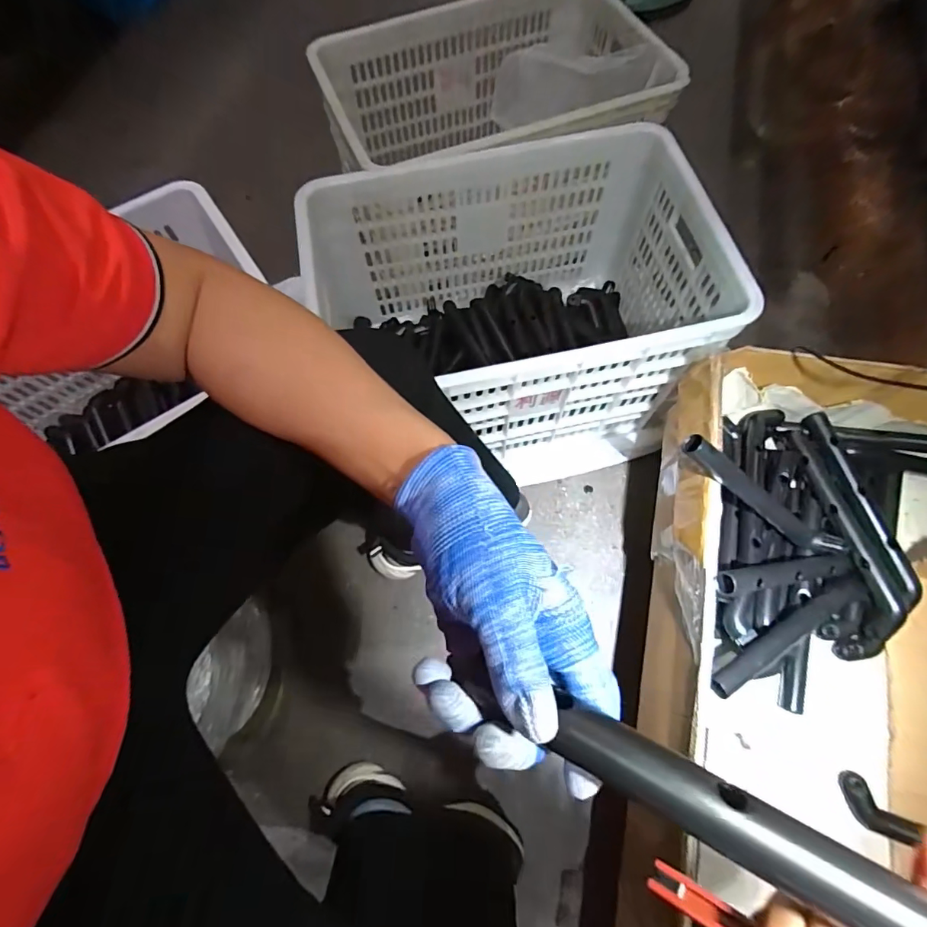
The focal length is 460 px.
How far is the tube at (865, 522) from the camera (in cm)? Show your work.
Edge pixels: (821, 414), (865, 658)
Physical span ≈ 29.8 cm
Span in pixels = √((865 − 821)² + (658 − 414)²) = 248 px
Depth = focal length × physical span ÷ span in pixels = 460 × 29.8 ÷ 248 = 55.3 cm
